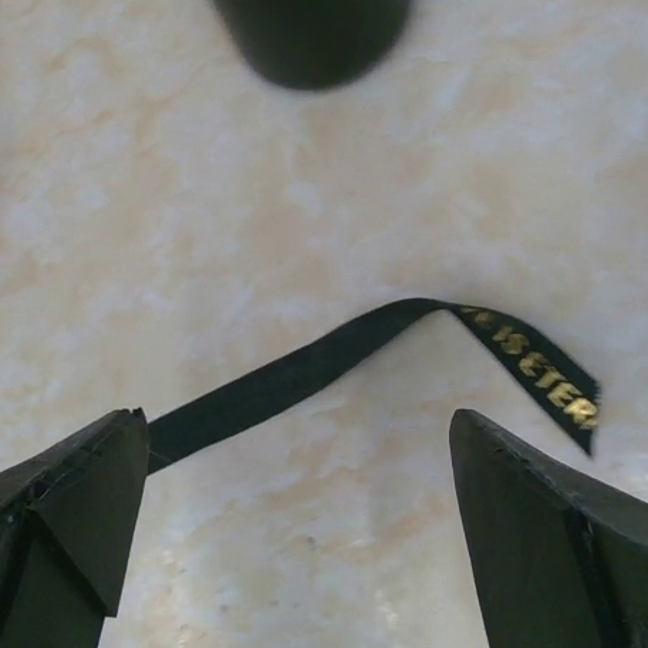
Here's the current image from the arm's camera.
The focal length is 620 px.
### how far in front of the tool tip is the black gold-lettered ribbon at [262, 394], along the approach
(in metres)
about 0.09 metres

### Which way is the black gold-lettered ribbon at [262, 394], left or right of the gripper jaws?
left

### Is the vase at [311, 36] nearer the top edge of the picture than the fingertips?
yes

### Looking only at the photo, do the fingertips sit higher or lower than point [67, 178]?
lower

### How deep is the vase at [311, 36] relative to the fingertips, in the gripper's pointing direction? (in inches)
about 8 inches

